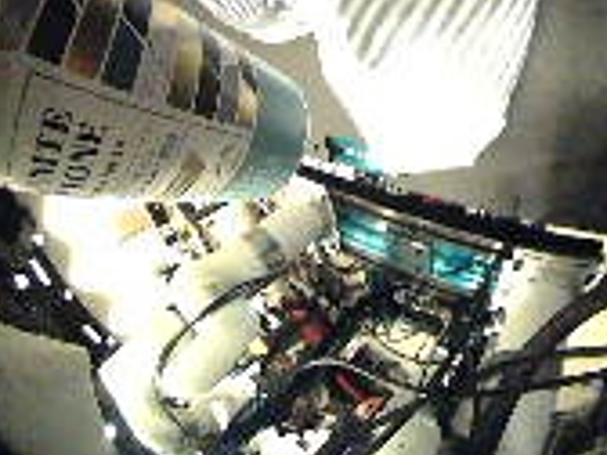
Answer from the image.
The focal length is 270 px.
depth of the spot at pixel (319, 153): 14.9 inches
nearest to cam (the spot at pixel (529, 323)|the spot at pixel (597, 102)): the spot at pixel (597, 102)
the spot at pixel (471, 178) z distance from camera: 9.1 inches
farther from viewpoint the spot at pixel (460, 160) vs the spot at pixel (280, 330): the spot at pixel (280, 330)
viewer distance to the spot at pixel (200, 16): 16.9 inches
